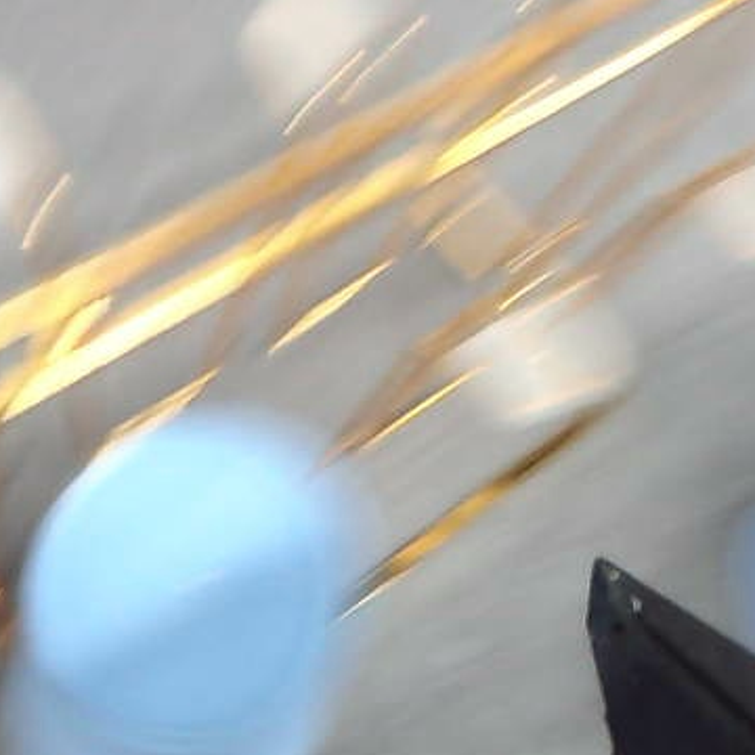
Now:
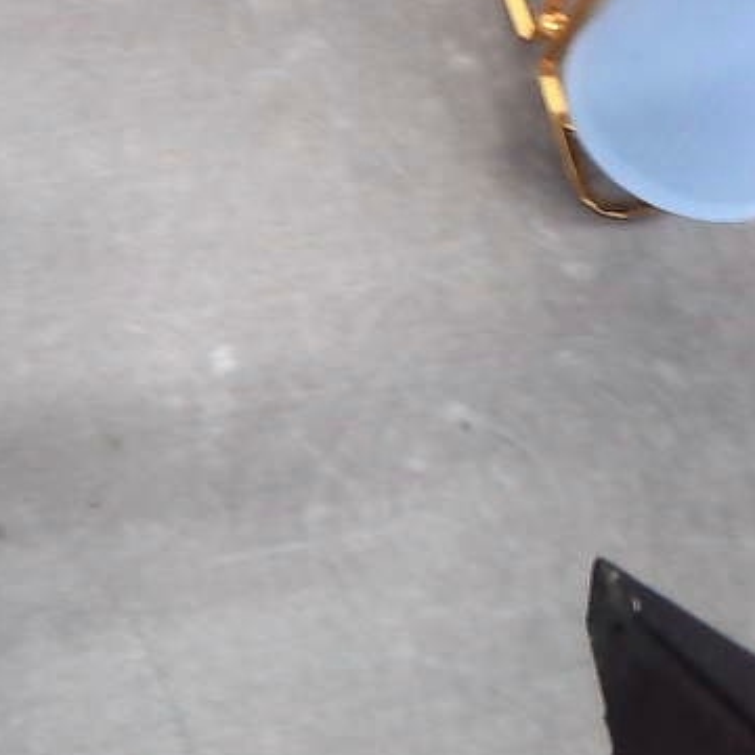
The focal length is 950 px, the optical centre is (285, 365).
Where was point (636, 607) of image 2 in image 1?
on the gripper
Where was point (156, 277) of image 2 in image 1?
out of view
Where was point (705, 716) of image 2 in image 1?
on the gripper
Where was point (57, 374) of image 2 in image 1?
out of view
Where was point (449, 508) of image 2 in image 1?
out of view
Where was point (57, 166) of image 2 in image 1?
out of view
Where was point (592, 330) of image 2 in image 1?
out of view
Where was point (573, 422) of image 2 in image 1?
out of view
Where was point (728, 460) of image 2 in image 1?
out of view
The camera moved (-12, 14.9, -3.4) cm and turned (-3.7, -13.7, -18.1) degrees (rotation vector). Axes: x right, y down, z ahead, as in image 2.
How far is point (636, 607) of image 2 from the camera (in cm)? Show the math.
In image 1: it moves with the camera, so can't triangulate
Depth by eye ≈ 11.4 cm
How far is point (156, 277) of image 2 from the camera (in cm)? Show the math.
In image 1: out of view, so can't triangulate
Depth by eye ≈ 31.4 cm
